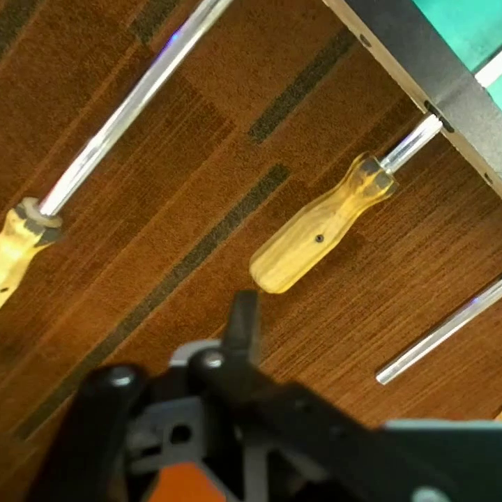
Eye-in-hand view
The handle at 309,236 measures 1.3in across.
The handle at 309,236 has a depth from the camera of 13.6in.
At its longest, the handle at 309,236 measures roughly 4.5in.
